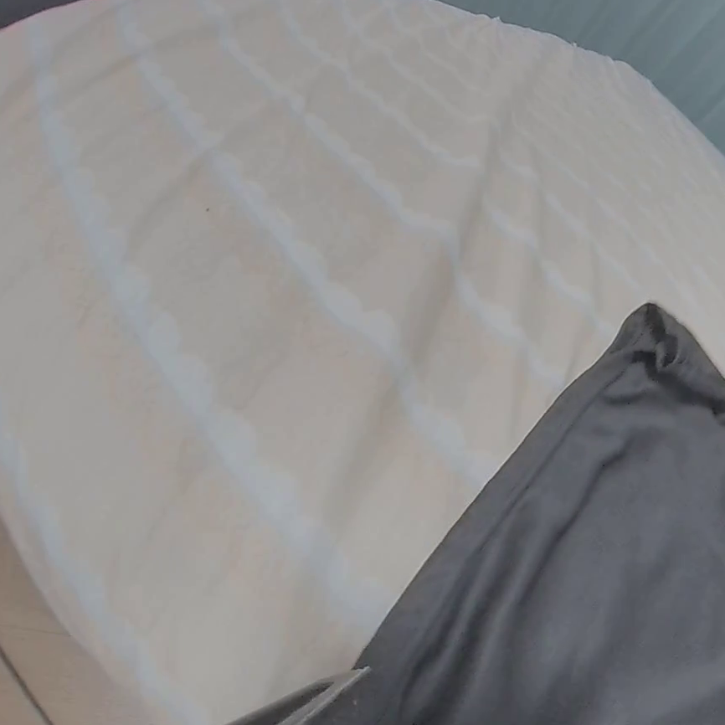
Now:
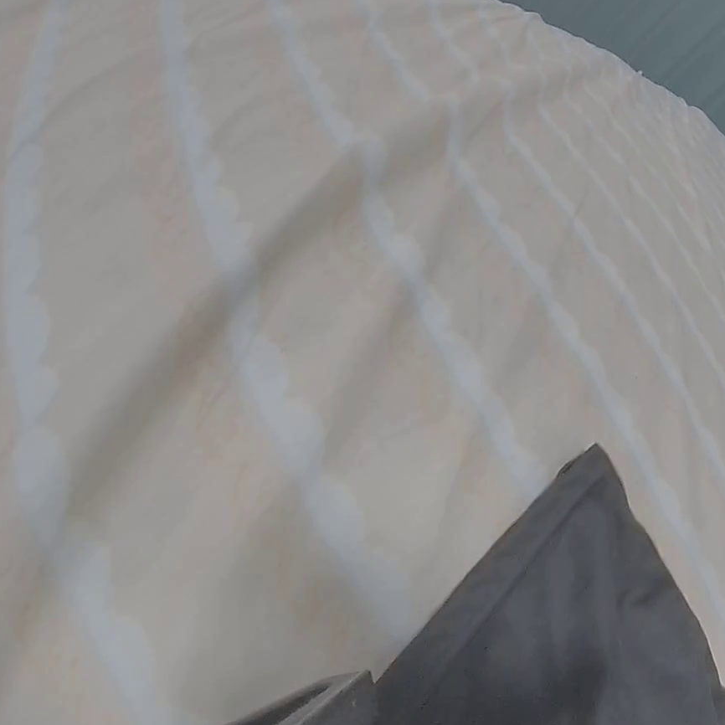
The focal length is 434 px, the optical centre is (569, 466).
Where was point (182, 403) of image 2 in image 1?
[479, 227]
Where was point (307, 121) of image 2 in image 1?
[450, 111]
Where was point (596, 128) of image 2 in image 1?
[571, 97]
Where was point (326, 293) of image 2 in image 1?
[509, 191]
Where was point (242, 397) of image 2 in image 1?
[501, 227]
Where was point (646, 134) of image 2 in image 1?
[599, 94]
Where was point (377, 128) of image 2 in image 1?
[483, 113]
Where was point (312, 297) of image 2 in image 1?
[505, 192]
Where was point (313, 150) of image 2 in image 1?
[464, 126]
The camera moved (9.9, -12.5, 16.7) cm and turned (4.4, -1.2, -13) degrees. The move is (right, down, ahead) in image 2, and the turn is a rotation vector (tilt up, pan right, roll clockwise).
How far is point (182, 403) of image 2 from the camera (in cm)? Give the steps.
Match in image 1: (479, 227)
Lens distortion: too large to triangulate
Depth ~ 10.4 cm
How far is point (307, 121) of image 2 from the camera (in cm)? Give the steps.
Match in image 1: (450, 111)
Lens distortion: too large to triangulate
Depth ~ 15.4 cm
